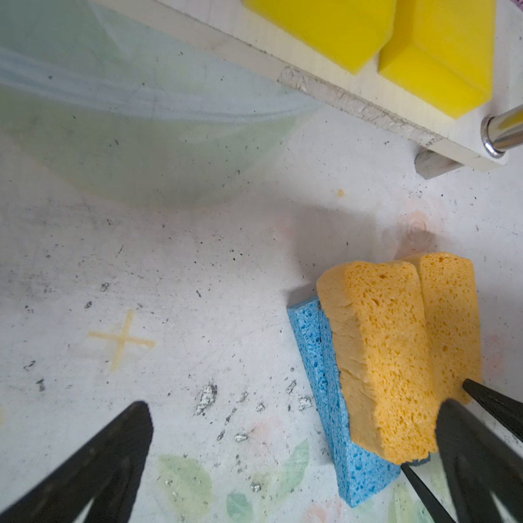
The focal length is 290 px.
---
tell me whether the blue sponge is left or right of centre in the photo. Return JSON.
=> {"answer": "right"}
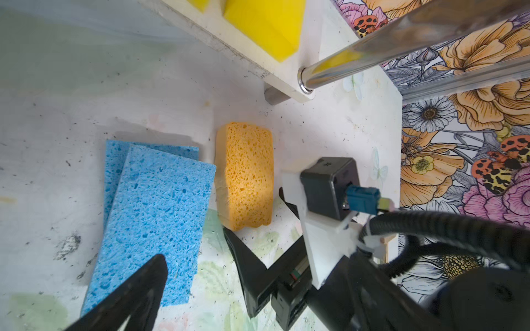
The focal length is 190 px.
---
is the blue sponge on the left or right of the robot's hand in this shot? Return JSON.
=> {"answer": "left"}
